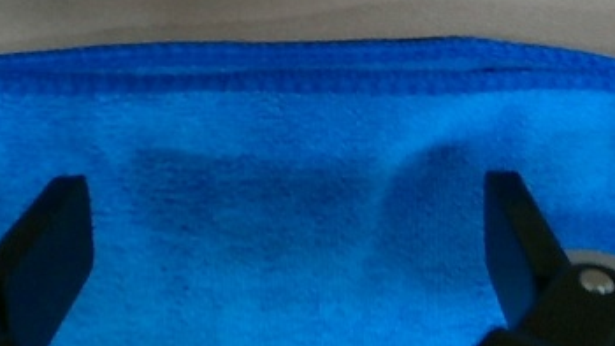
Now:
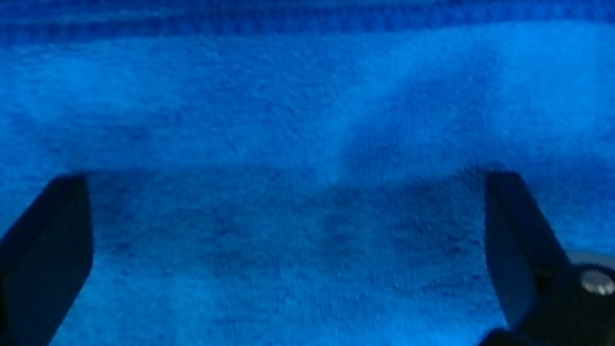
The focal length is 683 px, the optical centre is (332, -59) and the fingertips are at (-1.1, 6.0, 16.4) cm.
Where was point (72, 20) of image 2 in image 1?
[147, 72]
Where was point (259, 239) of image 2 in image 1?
[303, 276]
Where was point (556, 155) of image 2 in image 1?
[572, 210]
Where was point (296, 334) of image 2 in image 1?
out of view
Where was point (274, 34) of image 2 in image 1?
[330, 93]
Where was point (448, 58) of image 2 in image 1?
[480, 120]
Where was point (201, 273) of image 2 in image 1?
[248, 306]
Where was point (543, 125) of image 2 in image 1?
[562, 183]
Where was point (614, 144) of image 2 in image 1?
out of view
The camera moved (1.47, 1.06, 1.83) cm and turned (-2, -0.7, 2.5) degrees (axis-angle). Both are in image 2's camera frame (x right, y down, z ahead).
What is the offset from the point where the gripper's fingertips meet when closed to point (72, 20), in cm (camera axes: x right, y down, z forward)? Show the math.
Match in image 1: (147, 72)
Lens distortion: small
Corrected for the turn = (147, 72) rotated by (2, 0.7, -2.5) degrees = (162, 55)
Disparity in x = 162 - 72 = 90 px
Pixels from centre = 162 - 332 = -170 px
Depth = (focal length * move right - pixels from centre * move ahead) / disparity = (683 * 1.47 - (-170) * 1.83) / 90 = (1004.01 - (-311.1)) / 90 = 1315.11 / 90 = 14.6 cm
Right of the camera = (x - centre x) * depth / focal length = (72 - 332) * 14.6 / 683 = -5.6 cm
Down from the camera = (y - centre y) * depth / focal length = (20 - (-59)) * 14.6 / 683 = 1.7 cm
Offset = (right, down, depth) - fingertips = (-5.6, 1.7, 14.6) - (-1.1, 6.0, 16.4) = (-4.5, -4.3, -1.8) cm
Between the fingers? no
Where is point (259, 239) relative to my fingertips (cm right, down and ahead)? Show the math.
Match in image 1: (303, 276)
Lens distortion: small
Corrected for the turn = (303, 276) rotated by (2, 0.7, -2.5) degrees = (326, 248)
Disparity in x = 326 - 259 = 67 px
Pixels from centre = 326 - 332 = -6 px
Depth = (focal length * move right - pixels from centre * move ahead) / disparity = (683 * 1.47 - (-6) * 1.83) / 67 = (1004.01 - (-10.98)) / 67 = 1014.99 / 67 = 15.1 cm
Right of the camera = (x - centre x) * depth / focal length = (259 - 332) * 15.1 / 683 = -1.6 cm
Down from the camera = (y - centre y) * depth / focal length = (239 - (-59)) * 15.1 / 683 = 6.6 cm
Offset = (right, down, depth) - fingertips = (-1.6, 6.6, 15.1) - (-1.1, 6.0, 16.4) = (-0.5, 0.6, -1.3) cm
Between the fingers? yes
